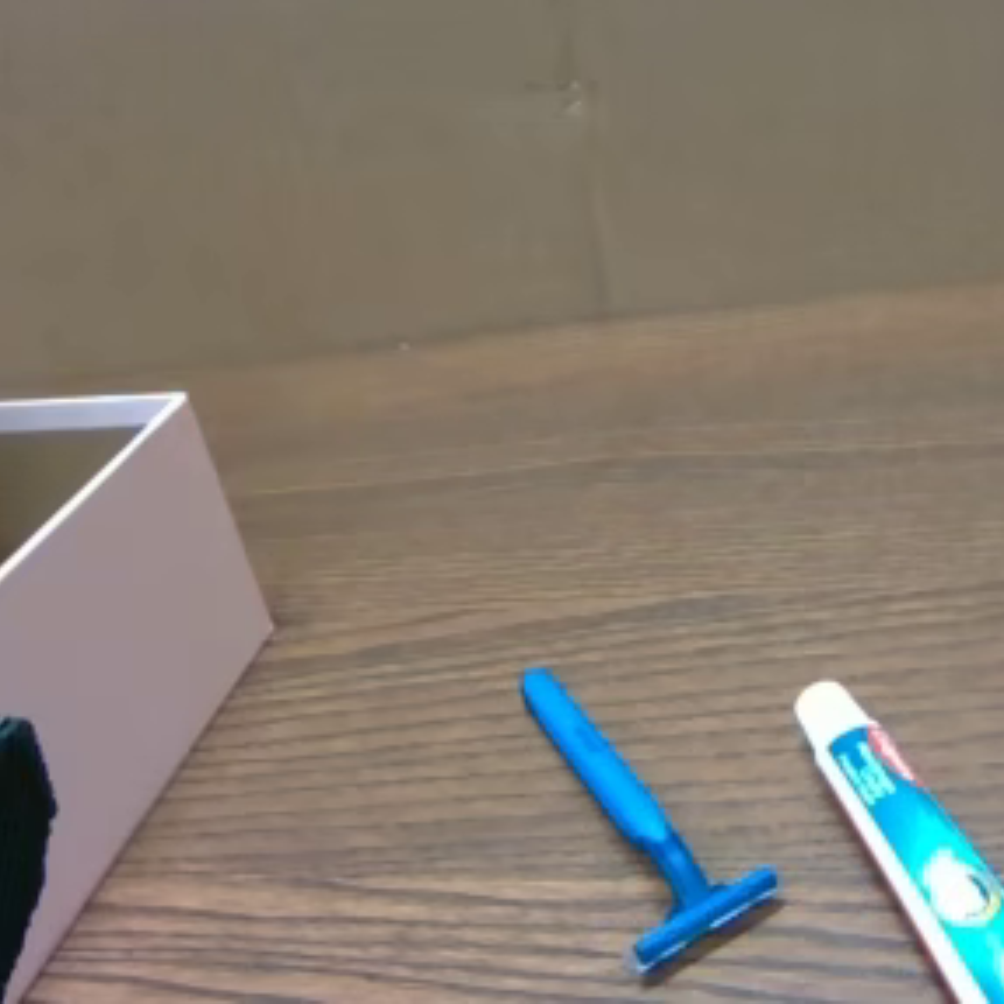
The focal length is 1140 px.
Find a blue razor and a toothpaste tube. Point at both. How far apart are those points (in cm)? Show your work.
Blue razor: at (708, 904), depth ~ 28.2 cm
Toothpaste tube: at (988, 949), depth ~ 25.0 cm
Difference in the image plane ~ 5.8 cm
Depth difference = 28.2 - 25.0 = 3.2 cm
Straight-line distance = sqrt(difference in the image plane**2 + depth difference**2) = sqrt(5.8**2 + 3.2**2) = 6.6 cm
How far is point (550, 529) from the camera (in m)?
0.465
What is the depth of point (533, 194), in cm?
61.6
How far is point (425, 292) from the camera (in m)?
0.651
